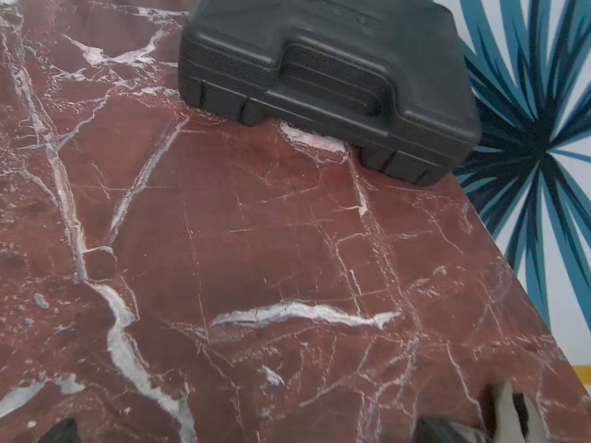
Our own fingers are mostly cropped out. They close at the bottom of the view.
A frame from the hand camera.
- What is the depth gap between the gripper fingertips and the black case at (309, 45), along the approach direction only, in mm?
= 232
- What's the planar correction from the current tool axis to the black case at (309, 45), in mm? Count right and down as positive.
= [42, -88]
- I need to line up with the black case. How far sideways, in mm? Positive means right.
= 42
